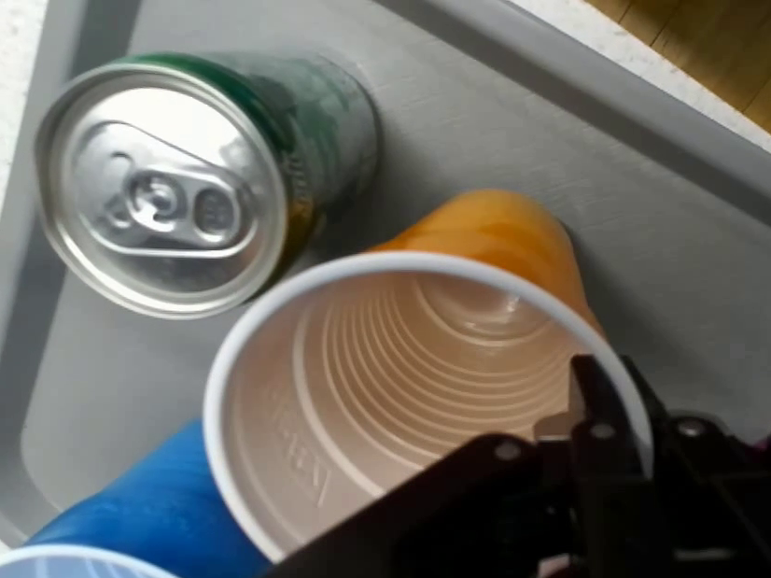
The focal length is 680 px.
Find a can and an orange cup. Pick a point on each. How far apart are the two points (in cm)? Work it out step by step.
Can: pixel (208, 148), depth ≈ 14.0 cm
Orange cup: pixel (395, 356), depth ≈ 21.8 cm
Difference in the image plane ≈ 5.4 cm
Depth difference = 21.8 - 14.0 = 7.8 cm
Straight-line distance = √(difference in the image plane² + depth difference²) = √(5.4² + 7.8²) = 9.5 cm
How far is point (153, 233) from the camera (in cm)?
14.6
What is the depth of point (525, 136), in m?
0.23
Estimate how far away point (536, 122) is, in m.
0.23
